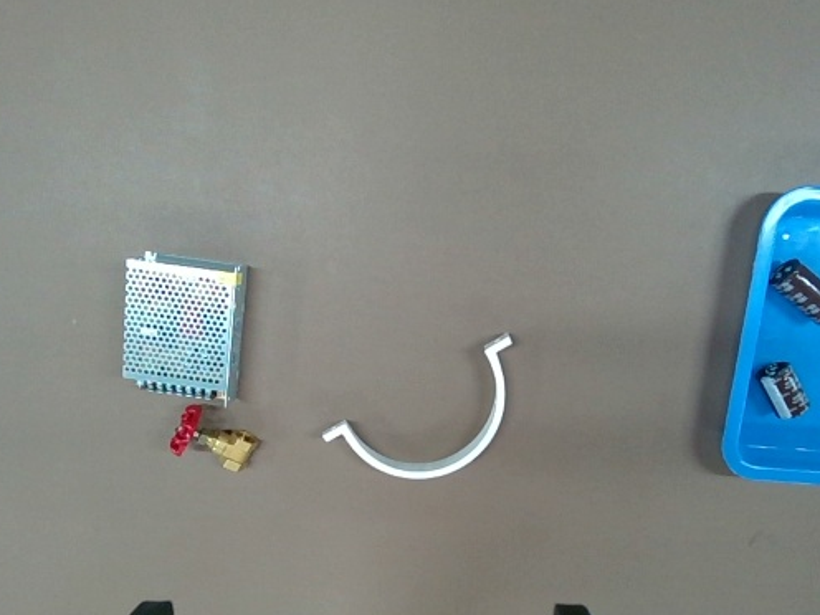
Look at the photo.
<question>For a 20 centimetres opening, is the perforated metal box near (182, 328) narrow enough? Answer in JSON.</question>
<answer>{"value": true}</answer>
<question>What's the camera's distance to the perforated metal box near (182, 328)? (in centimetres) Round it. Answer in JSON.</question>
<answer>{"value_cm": 58}</answer>
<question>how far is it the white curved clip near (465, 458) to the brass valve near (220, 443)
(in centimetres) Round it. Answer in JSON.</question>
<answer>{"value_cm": 23}</answer>
